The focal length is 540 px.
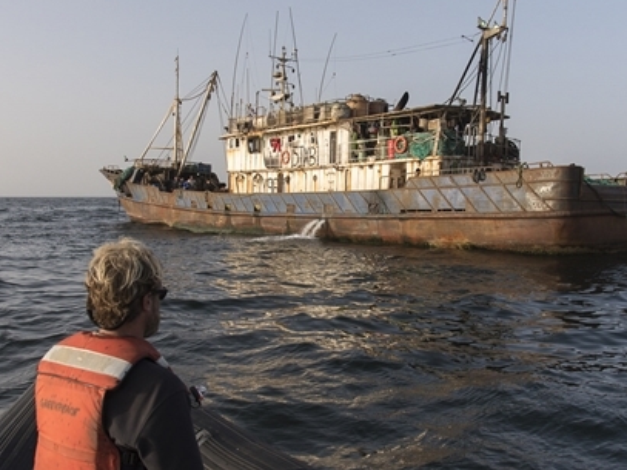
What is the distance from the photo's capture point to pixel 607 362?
7535 millimetres

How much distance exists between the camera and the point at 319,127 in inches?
947

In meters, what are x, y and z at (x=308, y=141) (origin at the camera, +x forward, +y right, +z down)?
(24.59, -0.21, -4.22)

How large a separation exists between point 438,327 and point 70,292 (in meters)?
8.95

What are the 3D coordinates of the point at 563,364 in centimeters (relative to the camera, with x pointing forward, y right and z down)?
(740, 339, 176)

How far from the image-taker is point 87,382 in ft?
5.81

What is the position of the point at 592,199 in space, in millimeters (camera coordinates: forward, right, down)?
(16470, 8349, -1055)

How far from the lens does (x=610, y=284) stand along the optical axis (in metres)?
13.6

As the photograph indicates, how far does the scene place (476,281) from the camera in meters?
13.5

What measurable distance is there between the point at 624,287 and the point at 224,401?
1119 cm

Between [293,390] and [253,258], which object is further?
[253,258]

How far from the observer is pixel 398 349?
8075 mm

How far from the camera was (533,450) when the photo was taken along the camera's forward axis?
16.1ft

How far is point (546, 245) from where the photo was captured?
1685cm

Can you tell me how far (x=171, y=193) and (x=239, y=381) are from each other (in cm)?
2426

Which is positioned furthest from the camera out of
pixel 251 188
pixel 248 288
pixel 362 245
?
pixel 251 188

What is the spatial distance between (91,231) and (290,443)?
2939 cm

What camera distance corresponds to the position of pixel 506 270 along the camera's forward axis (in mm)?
15094

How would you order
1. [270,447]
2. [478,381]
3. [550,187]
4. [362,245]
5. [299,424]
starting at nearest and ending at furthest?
[270,447] < [299,424] < [478,381] < [550,187] < [362,245]

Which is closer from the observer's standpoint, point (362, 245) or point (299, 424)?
point (299, 424)

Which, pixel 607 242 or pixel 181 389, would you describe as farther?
pixel 607 242

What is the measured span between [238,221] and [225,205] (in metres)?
1.02

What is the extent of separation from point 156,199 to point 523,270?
71.4ft
